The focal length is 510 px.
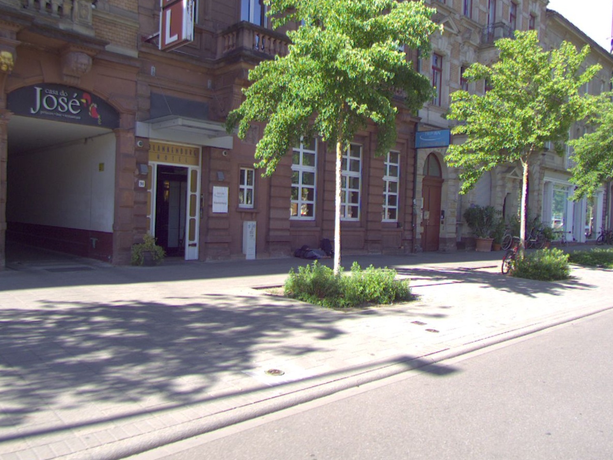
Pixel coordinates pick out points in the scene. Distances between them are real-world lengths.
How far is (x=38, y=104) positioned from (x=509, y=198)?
900 inches

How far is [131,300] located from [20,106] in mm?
5110

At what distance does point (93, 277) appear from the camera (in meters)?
9.21

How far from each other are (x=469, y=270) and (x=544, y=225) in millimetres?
15570

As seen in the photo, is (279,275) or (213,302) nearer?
(213,302)

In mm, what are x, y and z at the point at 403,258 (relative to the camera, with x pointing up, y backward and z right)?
(-853, -16483, 2984)

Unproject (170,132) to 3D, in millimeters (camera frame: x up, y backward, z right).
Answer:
(2283, -12124, -3295)

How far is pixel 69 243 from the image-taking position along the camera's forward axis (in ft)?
44.5

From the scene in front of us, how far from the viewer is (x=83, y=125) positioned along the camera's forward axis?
11202mm

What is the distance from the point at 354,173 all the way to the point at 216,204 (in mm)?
6296

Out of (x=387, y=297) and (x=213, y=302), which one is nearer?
(x=213, y=302)

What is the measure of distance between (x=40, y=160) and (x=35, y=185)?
835mm

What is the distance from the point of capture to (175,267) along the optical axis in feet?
37.1

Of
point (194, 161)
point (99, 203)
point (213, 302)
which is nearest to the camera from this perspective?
point (213, 302)

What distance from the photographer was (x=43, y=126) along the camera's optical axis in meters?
11.2

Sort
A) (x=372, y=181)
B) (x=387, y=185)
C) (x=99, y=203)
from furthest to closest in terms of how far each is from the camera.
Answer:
(x=387, y=185)
(x=372, y=181)
(x=99, y=203)

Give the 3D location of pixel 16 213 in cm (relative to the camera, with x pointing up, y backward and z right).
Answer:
(54, -1703, -1014)

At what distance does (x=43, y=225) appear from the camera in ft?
49.5

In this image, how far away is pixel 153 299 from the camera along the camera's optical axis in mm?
7622

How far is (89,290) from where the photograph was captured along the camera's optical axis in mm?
7955

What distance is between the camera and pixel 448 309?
343 inches

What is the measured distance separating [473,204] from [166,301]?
63.5ft

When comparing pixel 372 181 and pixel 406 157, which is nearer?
pixel 372 181
